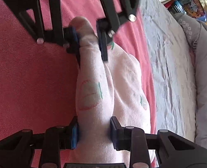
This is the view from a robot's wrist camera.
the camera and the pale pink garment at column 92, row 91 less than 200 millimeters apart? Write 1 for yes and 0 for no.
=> 1
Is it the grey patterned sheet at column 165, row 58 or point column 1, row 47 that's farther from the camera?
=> The grey patterned sheet at column 165, row 58
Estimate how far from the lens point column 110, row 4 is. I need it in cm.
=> About 12.3 centimeters
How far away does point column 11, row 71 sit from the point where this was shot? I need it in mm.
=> About 165 millimeters
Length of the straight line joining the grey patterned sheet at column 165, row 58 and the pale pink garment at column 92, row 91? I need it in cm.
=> About 50.3 centimeters
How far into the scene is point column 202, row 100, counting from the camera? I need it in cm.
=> About 70.4 centimeters
